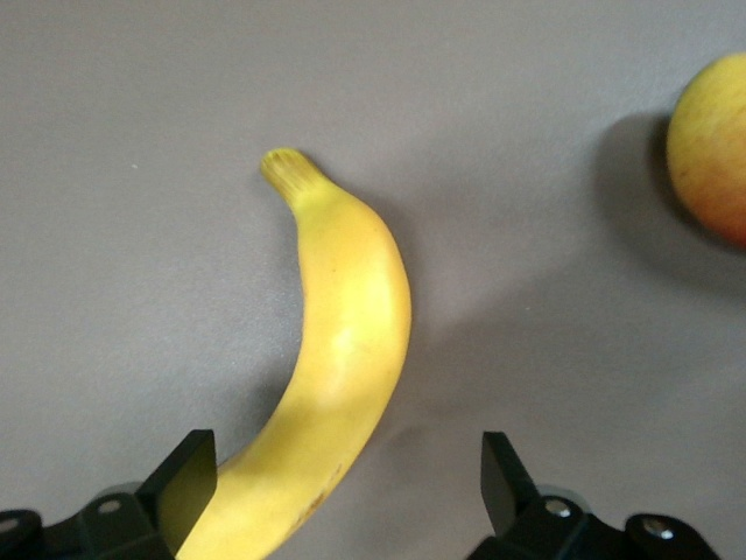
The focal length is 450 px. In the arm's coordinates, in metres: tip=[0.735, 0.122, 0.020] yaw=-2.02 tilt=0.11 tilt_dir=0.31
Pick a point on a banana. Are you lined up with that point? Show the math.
Banana: at (338, 350)
Going straight down, the gripper lands at: (348, 455)
Gap right in the picture ≈ 0.000 m
Gap up in the picture ≈ 0.041 m
Picture right, in the arm's axes = (cos(yaw), sin(yaw)) = (cos(-2.02), sin(-2.02)) = (-0.434, -0.901)
Picture up, in the arm's axes = (-sin(yaw), cos(yaw)) = (0.901, -0.434)
Move = gap right × picture right + gap up × picture up = 0.000 × (-0.434, -0.901) + 0.041 × (0.901, -0.434) = (0.037, -0.018) m
Target = tip + move = (0.735, 0.122) + (0.037, -0.018) = (0.772, 0.104) m
Length of the move = √(0.037² + (-0.018)²) = 0.041 m
Lined up (within 0.02 m)? 0.041 ≥ 0.02, so no
